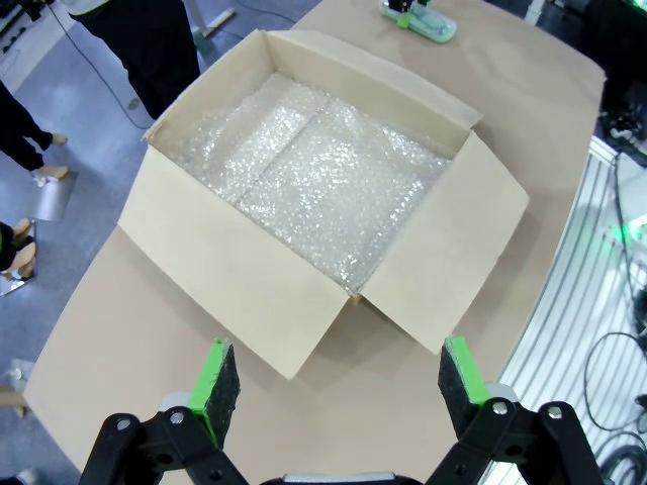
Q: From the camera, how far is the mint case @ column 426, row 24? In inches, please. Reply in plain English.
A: Roughly 22.9 in.
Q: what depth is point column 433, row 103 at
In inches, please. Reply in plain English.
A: 17.5 in, roughly.
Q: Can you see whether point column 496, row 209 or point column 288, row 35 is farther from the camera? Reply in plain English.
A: Point column 288, row 35, by depth.
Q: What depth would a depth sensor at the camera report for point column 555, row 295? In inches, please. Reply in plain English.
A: Close to 23.3 in.
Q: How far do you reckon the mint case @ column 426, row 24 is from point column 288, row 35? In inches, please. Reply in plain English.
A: About 10.7 in, straight-line.
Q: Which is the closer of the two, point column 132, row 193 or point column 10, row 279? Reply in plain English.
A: That would be point column 132, row 193.
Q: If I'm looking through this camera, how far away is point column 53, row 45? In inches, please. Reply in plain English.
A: Point column 53, row 45 sits about 84.3 in away.
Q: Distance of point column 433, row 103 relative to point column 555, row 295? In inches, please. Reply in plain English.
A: The distance is about 17.0 in.
